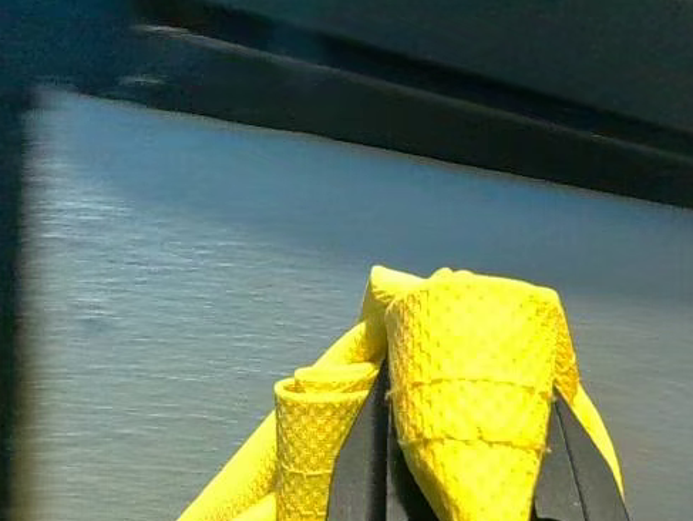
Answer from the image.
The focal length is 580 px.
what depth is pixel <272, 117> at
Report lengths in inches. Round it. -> Roughly 9 in.
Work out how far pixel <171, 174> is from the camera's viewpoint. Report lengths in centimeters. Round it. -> Roughly 24 cm.
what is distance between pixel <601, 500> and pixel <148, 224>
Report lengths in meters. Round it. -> Roughly 0.21 m.
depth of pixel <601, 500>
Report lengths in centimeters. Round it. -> Roughly 7 cm.
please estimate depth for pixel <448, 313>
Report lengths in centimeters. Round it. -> Roughly 7 cm.
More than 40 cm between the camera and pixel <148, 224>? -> Nope.
